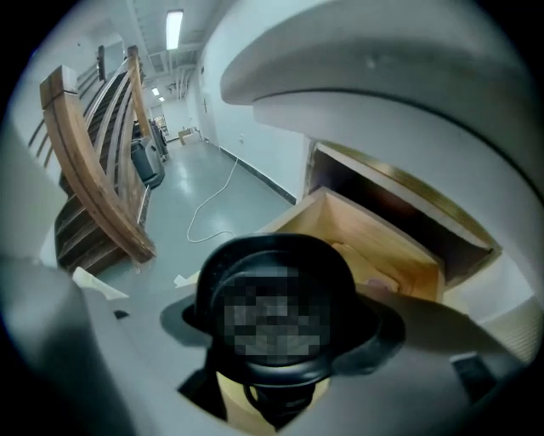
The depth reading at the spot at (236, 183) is 1.42 m.
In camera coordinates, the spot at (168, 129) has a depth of 3.92 m.
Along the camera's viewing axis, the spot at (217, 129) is 2.00 m out.
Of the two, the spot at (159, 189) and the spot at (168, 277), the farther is the spot at (159, 189).
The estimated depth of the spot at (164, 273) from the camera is 0.66 m.
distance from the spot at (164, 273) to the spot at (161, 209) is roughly 0.78 m
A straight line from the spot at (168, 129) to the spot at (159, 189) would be 5.18 m long.
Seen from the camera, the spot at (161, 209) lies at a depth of 1.09 m.
